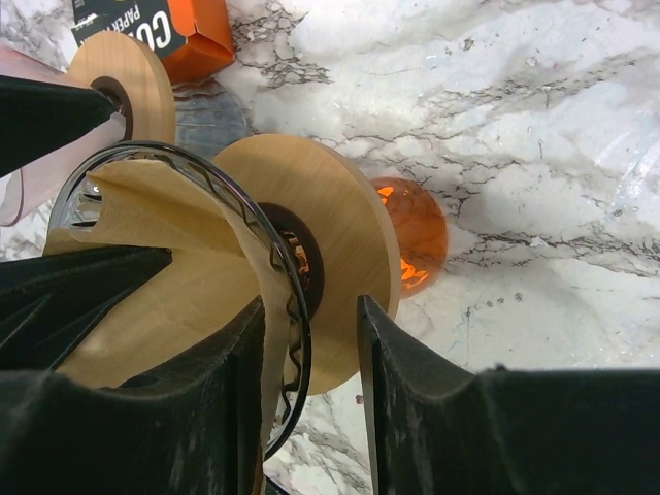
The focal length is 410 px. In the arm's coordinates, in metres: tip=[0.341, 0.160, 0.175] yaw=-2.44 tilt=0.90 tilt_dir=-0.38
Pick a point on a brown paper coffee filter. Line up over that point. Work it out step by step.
Brown paper coffee filter: at (136, 195)
Spot straight below the gripper: (343, 293)
Error right in the image ≈ -0.050 m
Error up in the image ≈ 0.040 m
Image right, in the arm's axes = (cos(yaw), sin(yaw)) = (cos(-2.44), sin(-2.44)) = (-0.764, -0.645)
Image up, in the arm's axes = (-sin(yaw), cos(yaw)) = (0.645, -0.764)
Move = error right × image right + error up × image up = -0.050 × (-0.764, -0.645) + 0.040 × (0.645, -0.764) = (0.064, 0.002) m
Target = tip + move = (0.341, 0.160) + (0.064, 0.002) = (0.405, 0.162) m
Distance to move = √(0.064² + 0.002²) = 0.064 m
Already lined up (within 0.02 m)? 0.064 ≥ 0.02, so no
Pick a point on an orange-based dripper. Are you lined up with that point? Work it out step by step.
Orange-based dripper: at (416, 213)
Spot straight below the gripper: (343, 293)
Error right in the image ≈ -0.017 m, ignoring height (the point only appears right of the landing spot because of the viewpoint)
Error up in the image ≈ 0.030 m
Image right, in the arm's axes = (cos(yaw), sin(yaw)) = (cos(-2.44), sin(-2.44)) = (-0.764, -0.645)
Image up, in the arm's axes = (-sin(yaw), cos(yaw)) = (0.645, -0.764)
Move = error right × image right + error up × image up = -0.017 × (-0.764, -0.645) + 0.030 × (0.645, -0.764) = (0.032, -0.012) m
Target = tip + move = (0.341, 0.160) + (0.032, -0.012) = (0.373, 0.148) m
Distance to move = √(0.032² + (-0.012)²) = 0.034 m
Lined up (within 0.02 m)? 0.034 ≥ 0.02, so no
